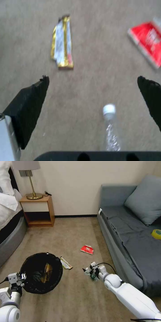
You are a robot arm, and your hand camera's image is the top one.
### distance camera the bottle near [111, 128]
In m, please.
0.282 m

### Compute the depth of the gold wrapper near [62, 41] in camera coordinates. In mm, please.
389 mm

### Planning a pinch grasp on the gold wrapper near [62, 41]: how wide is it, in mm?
71 mm

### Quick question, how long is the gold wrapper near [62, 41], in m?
0.181 m

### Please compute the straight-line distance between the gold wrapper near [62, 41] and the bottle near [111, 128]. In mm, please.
269 mm

